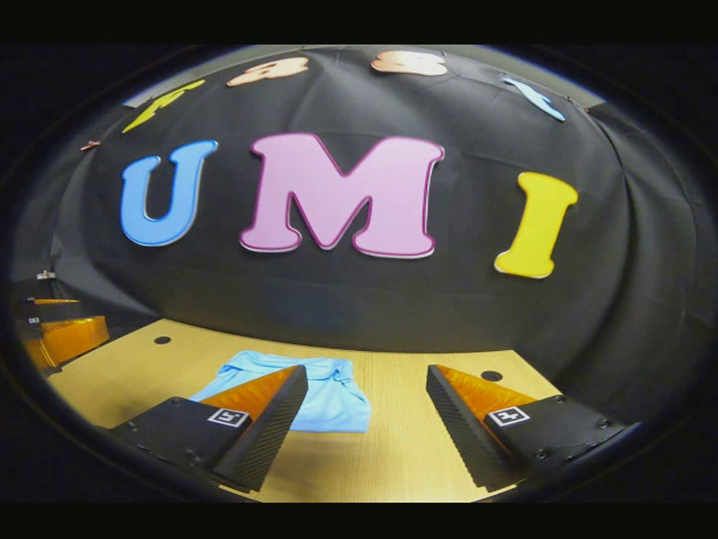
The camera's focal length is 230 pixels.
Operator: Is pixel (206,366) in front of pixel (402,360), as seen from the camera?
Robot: yes
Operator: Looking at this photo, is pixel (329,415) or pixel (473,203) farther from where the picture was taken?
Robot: pixel (473,203)
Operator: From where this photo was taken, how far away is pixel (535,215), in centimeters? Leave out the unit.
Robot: 36.5
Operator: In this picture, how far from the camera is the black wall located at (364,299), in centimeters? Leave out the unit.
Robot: 46.5
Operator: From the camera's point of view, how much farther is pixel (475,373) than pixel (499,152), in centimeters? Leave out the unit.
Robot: 13.1
